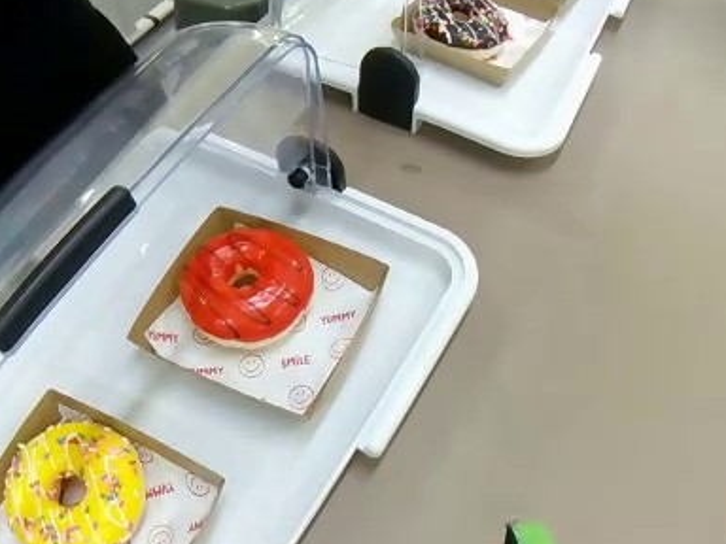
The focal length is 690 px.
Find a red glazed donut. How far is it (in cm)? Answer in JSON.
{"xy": [248, 282], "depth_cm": 48.8}
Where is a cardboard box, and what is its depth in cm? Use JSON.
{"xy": [46, 414], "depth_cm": 44.1}
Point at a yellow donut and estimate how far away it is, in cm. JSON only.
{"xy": [93, 456], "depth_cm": 41.2}
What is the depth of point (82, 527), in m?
0.39
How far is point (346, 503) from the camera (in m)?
0.43
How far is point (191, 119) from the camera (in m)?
0.35
